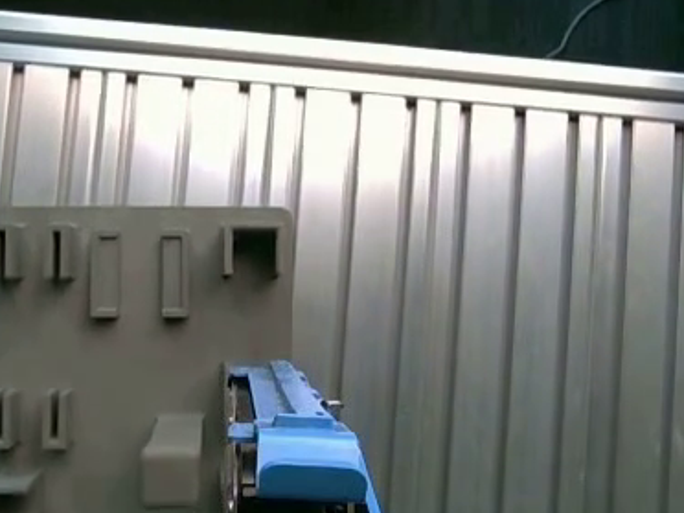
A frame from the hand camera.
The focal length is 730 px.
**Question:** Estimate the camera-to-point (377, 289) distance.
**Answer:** about 517 millimeters

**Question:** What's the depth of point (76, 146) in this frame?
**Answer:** about 484 millimeters

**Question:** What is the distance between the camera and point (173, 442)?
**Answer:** about 367 millimeters

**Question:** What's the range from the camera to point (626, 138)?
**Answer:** about 553 millimeters

